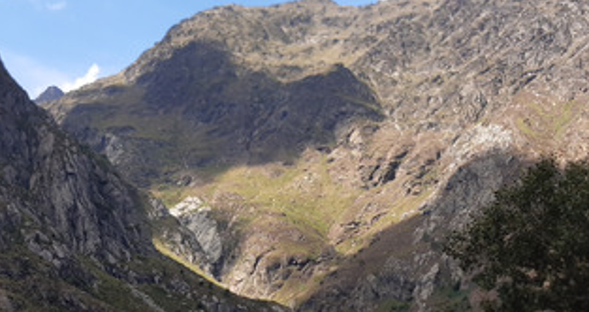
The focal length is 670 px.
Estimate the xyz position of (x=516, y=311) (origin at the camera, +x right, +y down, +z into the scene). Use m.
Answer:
(8.96, 6.33, 26.95)

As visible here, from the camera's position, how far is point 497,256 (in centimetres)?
2772

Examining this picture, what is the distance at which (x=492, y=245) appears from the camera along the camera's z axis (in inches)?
1099

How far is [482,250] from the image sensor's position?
28.4 m

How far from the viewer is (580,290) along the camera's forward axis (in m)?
24.9

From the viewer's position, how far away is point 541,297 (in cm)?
2579

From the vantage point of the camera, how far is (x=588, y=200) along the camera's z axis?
25.3 m

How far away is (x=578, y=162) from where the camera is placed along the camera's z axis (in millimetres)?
28446

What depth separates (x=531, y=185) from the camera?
27.4 metres

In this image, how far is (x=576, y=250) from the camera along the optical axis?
24.8 metres
